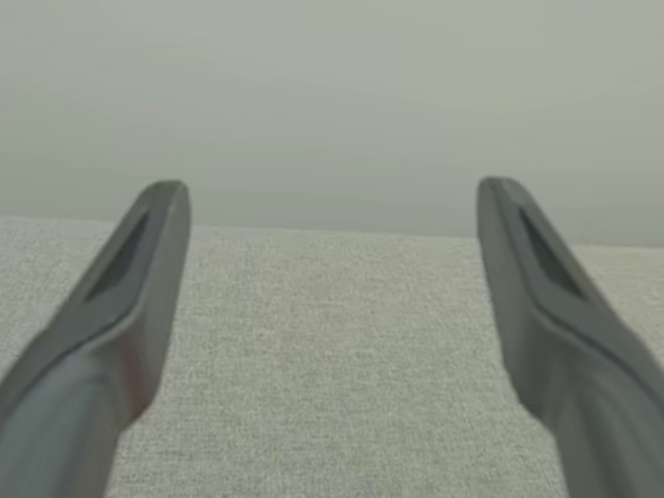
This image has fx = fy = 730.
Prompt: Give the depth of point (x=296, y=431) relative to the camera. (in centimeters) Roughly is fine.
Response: About 30 cm.

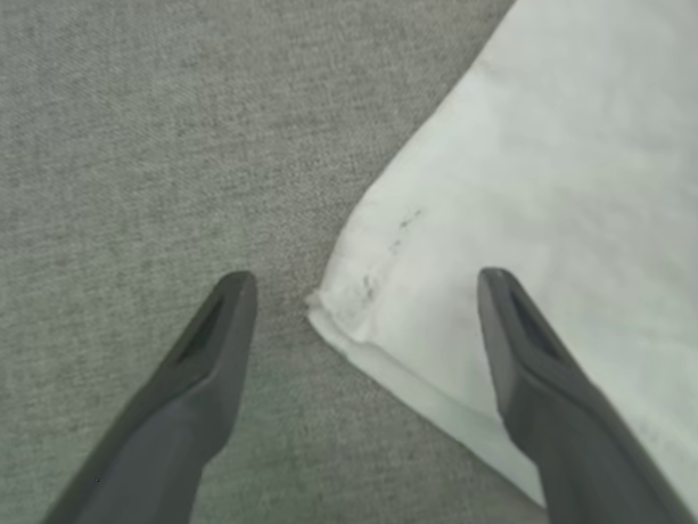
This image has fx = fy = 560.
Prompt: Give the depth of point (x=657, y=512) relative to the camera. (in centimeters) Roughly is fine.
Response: About 6 cm.

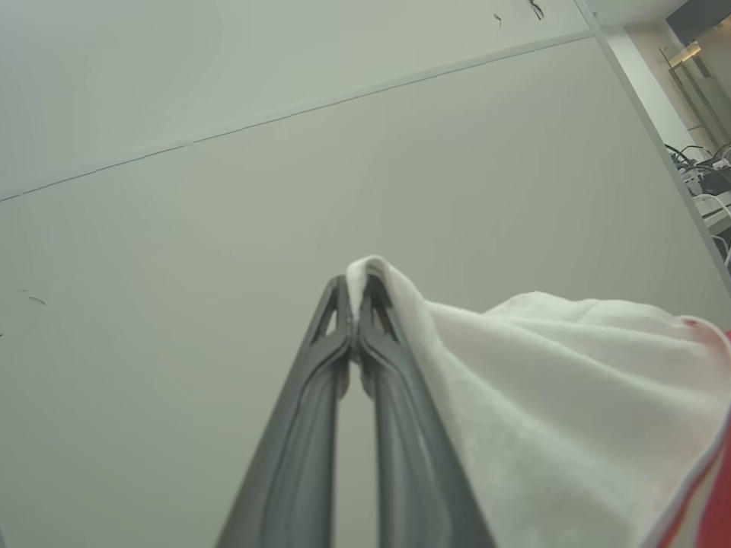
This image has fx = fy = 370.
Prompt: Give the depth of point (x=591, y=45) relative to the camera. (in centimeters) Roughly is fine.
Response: About 66 cm.

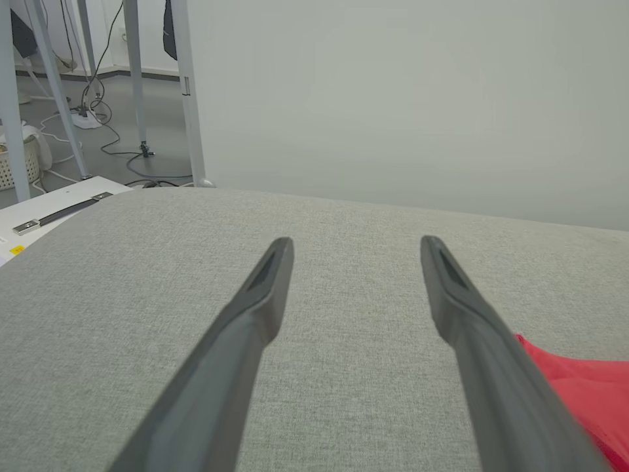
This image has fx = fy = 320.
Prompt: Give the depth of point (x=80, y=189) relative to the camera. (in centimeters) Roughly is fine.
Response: About 74 cm.

